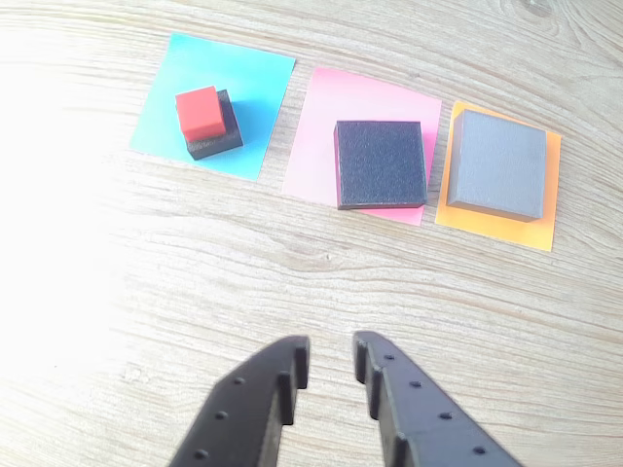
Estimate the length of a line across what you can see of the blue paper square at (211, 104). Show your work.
Physical size ≈ 12.6 cm
Endpoints: (196, 164), (227, 45)
Size in pixels = sqrt((227 - 196)^2 + (164 - 45)^2) = 123 px
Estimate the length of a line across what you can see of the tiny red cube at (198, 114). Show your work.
Physical size ≈ 3.6 cm
Endpoints: (179, 119), (220, 110)
Size in pixels = sqrt((220 - 179)^2 + (119 - 110)^2) = 42 px
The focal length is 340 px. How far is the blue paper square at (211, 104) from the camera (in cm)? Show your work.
Depth = focal length * physical size / size in pixels = 340 * 12.6 / 123 = 34.8 cm
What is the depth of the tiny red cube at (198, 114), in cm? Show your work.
Depth = focal length * physical size / size in pixels = 340 * 3.6 / 42 = 29.1 cm
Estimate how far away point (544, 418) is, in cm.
29.5
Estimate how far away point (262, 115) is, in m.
0.331
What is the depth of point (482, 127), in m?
0.324
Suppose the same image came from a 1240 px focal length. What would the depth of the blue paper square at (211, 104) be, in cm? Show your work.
Depth = focal length * physical size / size in pixels = 1240 * 12.6 / 123 = 127.0 cm
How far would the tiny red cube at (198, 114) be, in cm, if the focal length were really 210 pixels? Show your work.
Depth = focal length * physical size / size in pixels = 210 * 3.6 / 42 = 18.0 cm
